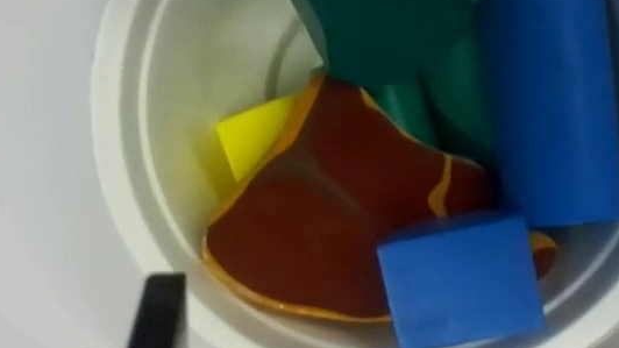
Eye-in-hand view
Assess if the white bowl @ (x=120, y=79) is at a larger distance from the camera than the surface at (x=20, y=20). no
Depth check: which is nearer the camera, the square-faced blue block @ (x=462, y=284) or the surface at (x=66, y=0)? the square-faced blue block @ (x=462, y=284)
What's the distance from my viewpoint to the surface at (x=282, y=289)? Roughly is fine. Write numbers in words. twenty-three centimetres
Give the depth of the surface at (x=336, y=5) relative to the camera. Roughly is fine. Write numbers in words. twenty-one centimetres
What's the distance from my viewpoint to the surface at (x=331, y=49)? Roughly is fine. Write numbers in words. twenty-two centimetres
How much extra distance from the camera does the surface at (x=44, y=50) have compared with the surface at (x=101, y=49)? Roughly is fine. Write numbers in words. six centimetres
